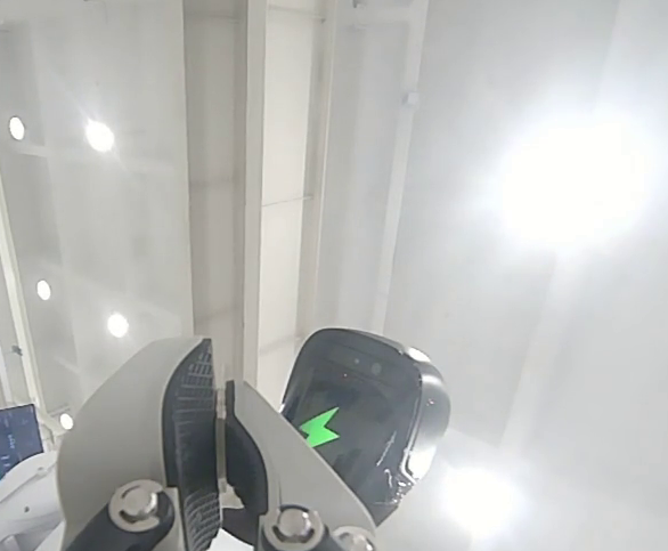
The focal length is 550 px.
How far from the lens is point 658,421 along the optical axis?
131.26 inches

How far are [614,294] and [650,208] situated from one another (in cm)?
47.8

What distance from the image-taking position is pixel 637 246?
3269 mm

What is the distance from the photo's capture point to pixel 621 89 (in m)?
3.203

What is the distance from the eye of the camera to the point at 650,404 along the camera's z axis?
10.980 ft

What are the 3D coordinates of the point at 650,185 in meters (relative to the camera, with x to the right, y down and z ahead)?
(1.590, -0.443, 3.199)

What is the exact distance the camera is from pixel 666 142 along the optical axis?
10.288ft

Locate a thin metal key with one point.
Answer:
[222, 448]

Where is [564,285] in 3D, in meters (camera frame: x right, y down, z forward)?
(1.316, 0.073, 3.483)

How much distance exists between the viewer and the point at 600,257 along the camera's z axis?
11.067ft

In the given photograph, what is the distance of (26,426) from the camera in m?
4.620

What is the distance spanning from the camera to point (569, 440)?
3619 millimetres
